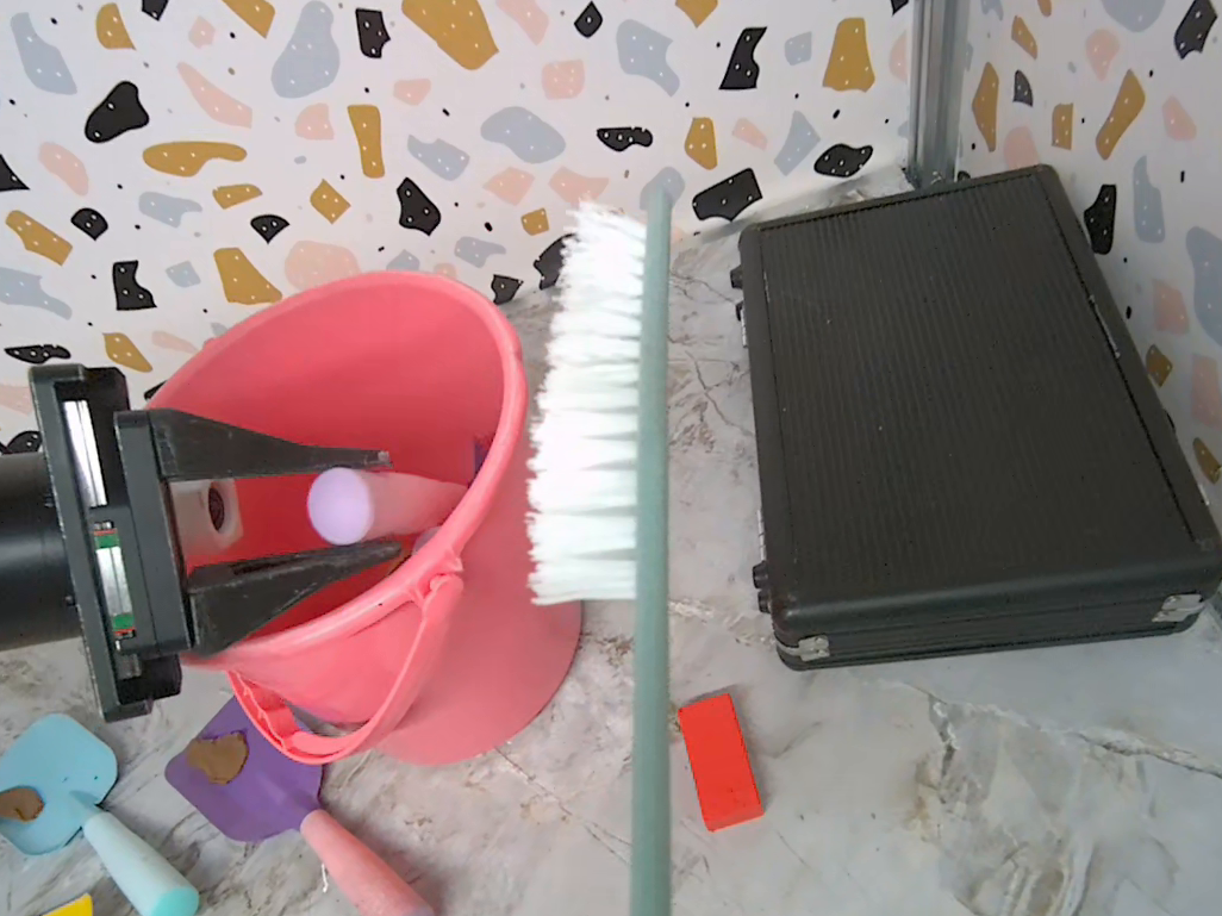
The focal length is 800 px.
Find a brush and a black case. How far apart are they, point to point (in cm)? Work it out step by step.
Brush: pixel (598, 437), depth ≈ 11.7 cm
Black case: pixel (979, 492), depth ≈ 40.1 cm
Offset across the image ≈ 17.4 cm
Depth offset = 40.1 - 11.7 = 28.4 cm
Straight-line distance = √(offset across the image² + depth offset²) = √(17.4² + 28.4²) = 33.3 cm
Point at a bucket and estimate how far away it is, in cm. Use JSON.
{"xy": [423, 650], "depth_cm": 31.5}
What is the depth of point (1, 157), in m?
0.543
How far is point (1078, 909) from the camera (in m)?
0.353
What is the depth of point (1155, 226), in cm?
45.3
